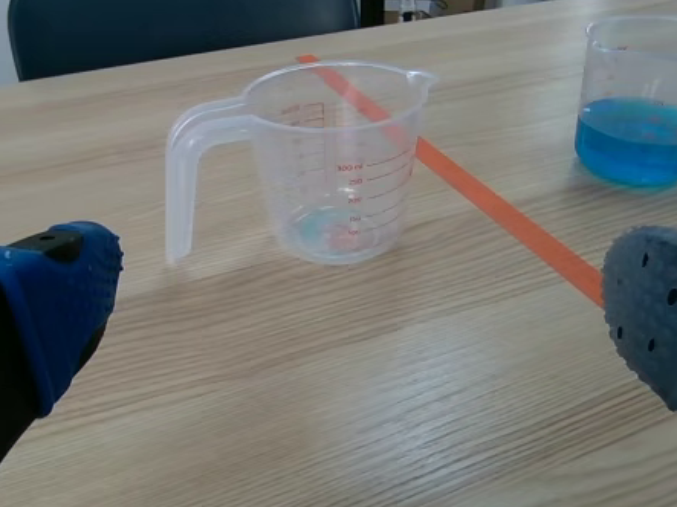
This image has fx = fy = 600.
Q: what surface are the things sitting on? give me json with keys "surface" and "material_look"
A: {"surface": "table", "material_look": "light wood grain"}
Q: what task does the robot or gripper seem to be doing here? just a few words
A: pouring or moving blue liquid between containers
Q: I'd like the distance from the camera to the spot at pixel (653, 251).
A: 9.6 cm
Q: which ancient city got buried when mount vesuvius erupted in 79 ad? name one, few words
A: pompeii, in roman italy
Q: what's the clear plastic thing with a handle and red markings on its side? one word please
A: jug
